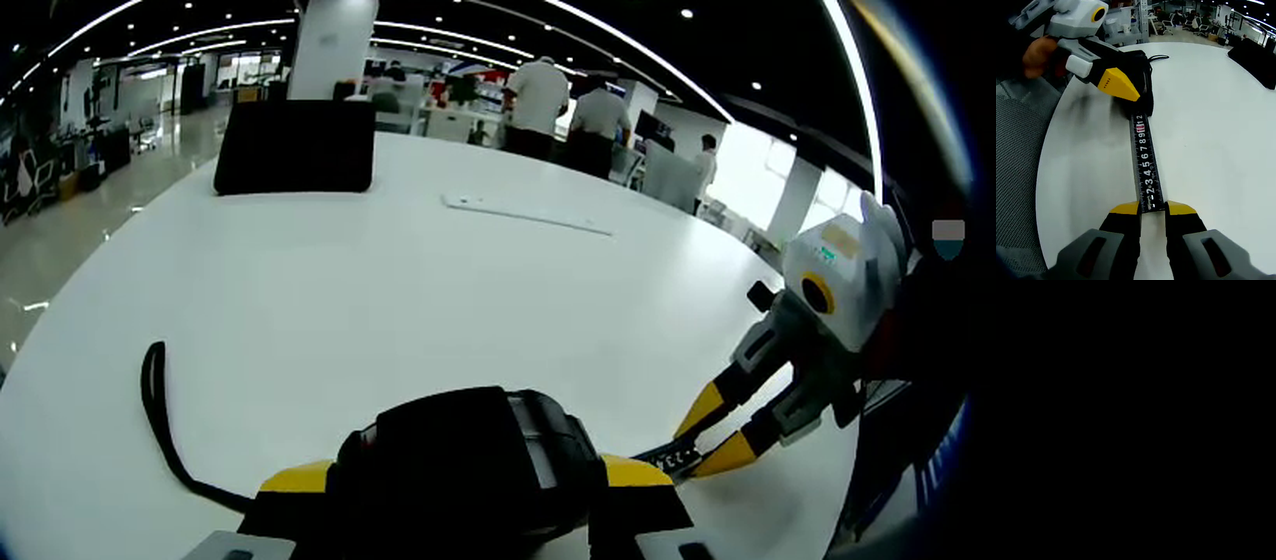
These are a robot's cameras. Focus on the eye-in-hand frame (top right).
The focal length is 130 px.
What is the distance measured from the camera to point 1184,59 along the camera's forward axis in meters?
0.28

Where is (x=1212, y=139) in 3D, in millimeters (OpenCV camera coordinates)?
(104, -1, 150)

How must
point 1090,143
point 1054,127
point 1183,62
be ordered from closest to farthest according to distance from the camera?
1. point 1090,143
2. point 1054,127
3. point 1183,62

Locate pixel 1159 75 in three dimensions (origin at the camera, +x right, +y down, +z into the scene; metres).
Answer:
(0.048, -0.142, 0.244)

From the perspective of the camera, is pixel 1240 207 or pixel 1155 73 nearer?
pixel 1240 207

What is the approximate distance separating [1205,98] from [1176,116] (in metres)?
0.08

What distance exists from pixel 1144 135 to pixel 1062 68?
0.492 feet

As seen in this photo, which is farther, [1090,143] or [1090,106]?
[1090,106]

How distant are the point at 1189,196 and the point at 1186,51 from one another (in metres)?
0.44

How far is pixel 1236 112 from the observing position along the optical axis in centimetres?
16.8

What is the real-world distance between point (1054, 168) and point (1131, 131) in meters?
0.13

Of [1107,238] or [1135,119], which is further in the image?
[1135,119]

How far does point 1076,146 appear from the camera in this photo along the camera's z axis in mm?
176

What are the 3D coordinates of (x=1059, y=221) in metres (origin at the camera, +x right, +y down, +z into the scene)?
(-0.108, 0.108, 0.118)

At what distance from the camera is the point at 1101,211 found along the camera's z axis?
124 millimetres

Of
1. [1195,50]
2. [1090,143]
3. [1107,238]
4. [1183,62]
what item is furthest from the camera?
[1195,50]

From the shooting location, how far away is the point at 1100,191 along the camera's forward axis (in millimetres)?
137

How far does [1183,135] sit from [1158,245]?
5.48 inches

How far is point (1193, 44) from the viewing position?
14.79 inches

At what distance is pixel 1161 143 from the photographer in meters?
0.16

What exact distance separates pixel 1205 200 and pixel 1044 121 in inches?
12.85

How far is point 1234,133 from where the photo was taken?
149 millimetres

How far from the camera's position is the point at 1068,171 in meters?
0.16
